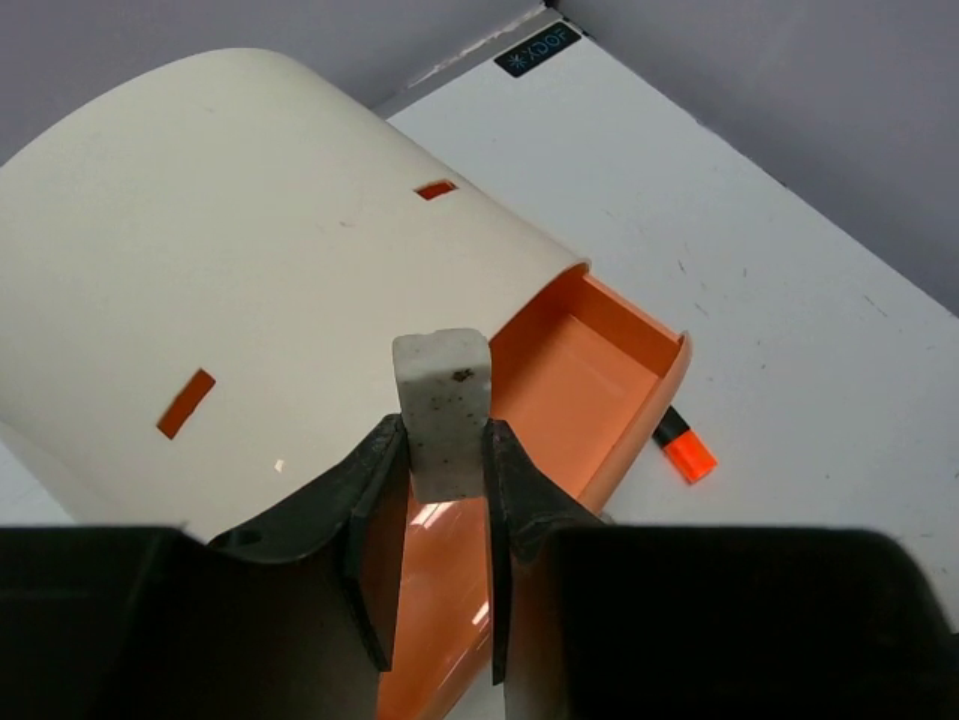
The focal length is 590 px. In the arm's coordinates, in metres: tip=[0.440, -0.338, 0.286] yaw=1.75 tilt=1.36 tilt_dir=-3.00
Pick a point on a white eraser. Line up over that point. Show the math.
White eraser: at (441, 368)
Spot straight below the gripper: (447, 432)
Error right in the picture ≈ -0.005 m
Error up in the picture ≈ 0.001 m
Picture right, in the arm's axes = (cos(yaw), sin(yaw)) = (cos(1.75), sin(1.75)) = (-0.178, 0.984)
Picture up, in the arm's axes = (-sin(yaw), cos(yaw)) = (-0.984, -0.178)
Move = error right × picture right + error up × picture up = -0.005 × (-0.178, 0.984) + 0.001 × (-0.984, -0.178) = (0.000, -0.005) m
Target = tip + move = (0.440, -0.338) + (0.000, -0.005) = (0.440, -0.343) m
Length of the move = √(0.000² + (-0.005)²) = 0.005 m
Lined up before the move (within 0.02 m)? 0.005 < 0.02, so yes
